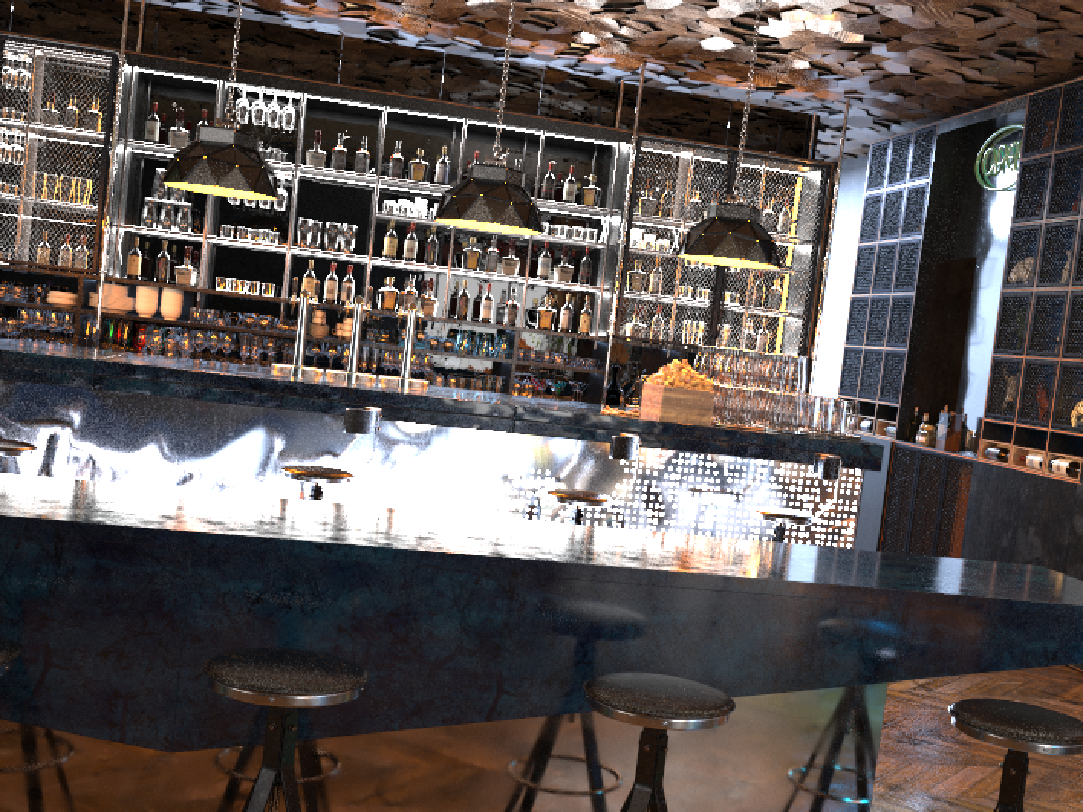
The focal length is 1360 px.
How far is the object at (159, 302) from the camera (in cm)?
936.6
